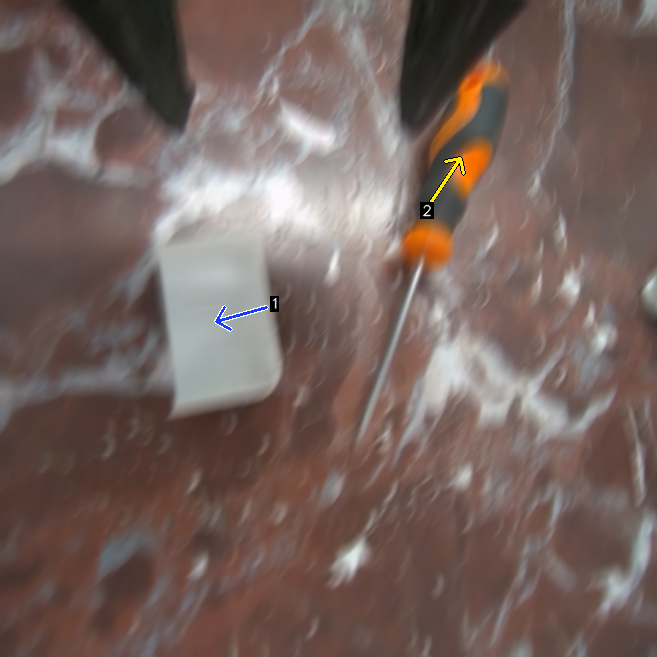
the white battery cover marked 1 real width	39 millimeters
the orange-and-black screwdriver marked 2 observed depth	145 millimeters
